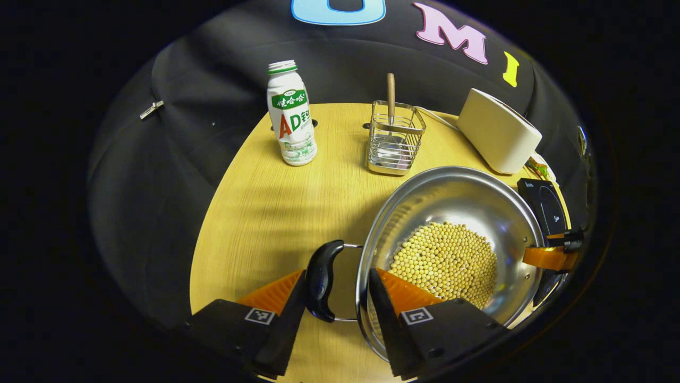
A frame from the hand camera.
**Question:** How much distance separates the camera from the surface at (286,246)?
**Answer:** About 198 millimeters.

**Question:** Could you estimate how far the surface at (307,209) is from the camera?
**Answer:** About 232 millimeters.

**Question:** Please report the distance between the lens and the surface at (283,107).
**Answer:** About 194 millimeters.

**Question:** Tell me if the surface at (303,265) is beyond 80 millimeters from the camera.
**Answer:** Yep.

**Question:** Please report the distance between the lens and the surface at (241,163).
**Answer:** About 291 millimeters.

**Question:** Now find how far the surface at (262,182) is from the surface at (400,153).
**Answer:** About 227 millimeters.

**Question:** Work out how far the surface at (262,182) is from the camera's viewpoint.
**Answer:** About 262 millimeters.

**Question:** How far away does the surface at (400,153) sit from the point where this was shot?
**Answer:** About 240 millimeters.

